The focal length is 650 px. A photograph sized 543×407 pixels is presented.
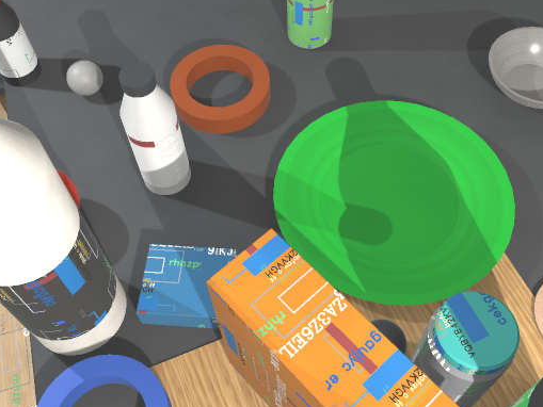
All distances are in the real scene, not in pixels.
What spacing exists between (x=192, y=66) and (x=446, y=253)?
0.348m

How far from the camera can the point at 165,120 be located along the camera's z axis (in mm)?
583

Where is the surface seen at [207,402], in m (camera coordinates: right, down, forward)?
(-0.055, 0.172, 0.562)

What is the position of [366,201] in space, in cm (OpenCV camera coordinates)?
(9.6, -0.2, 65.5)

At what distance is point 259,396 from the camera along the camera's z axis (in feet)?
1.846

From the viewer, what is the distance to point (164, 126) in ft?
1.920

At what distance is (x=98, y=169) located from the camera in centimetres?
69.3

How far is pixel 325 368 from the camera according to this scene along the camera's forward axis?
0.394m

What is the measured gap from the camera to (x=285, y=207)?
0.642 metres

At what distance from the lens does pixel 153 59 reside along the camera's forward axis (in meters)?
0.774

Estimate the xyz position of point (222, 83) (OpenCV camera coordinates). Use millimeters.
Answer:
(-57, -140, 750)

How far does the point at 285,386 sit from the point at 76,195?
30.7 centimetres

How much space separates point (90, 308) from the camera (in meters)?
0.535

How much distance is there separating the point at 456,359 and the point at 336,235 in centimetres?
22.0

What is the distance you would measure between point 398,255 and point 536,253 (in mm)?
135

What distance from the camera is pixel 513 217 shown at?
0.625 meters
